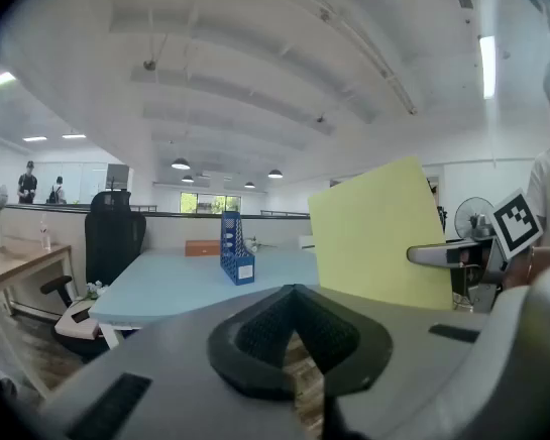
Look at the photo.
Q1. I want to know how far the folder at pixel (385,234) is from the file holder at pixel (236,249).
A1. 733 millimeters

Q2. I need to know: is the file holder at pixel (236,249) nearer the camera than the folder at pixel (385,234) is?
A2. nope

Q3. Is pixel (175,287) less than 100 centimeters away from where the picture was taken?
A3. yep

